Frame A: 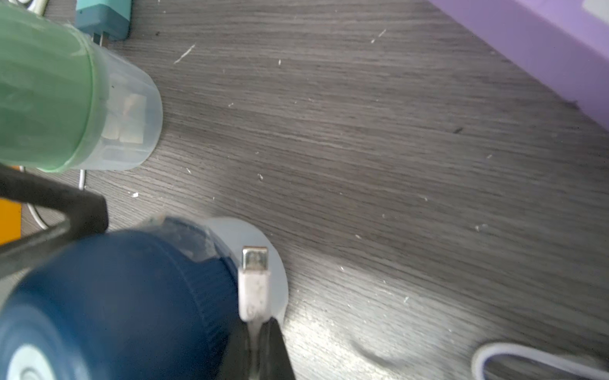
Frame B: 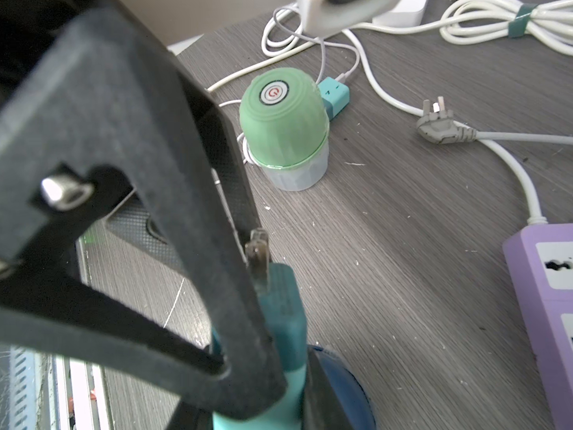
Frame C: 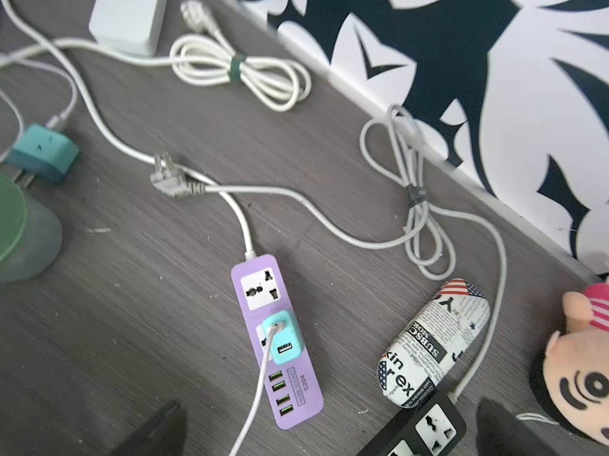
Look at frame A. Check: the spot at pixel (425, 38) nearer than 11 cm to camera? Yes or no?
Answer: no
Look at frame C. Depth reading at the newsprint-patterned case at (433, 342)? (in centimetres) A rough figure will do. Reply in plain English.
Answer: Close to 30 cm.
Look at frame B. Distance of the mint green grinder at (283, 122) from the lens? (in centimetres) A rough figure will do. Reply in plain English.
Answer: The depth is 23 cm.
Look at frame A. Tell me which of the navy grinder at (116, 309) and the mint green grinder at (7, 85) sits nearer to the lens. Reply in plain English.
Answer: It's the navy grinder.
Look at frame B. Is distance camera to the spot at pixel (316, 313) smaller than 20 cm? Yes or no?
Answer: no
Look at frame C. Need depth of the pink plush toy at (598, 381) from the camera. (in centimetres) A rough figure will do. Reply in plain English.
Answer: 26 cm, roughly.
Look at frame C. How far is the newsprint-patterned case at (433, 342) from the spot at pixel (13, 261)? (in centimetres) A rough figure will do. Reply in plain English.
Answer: Estimated: 40 cm.
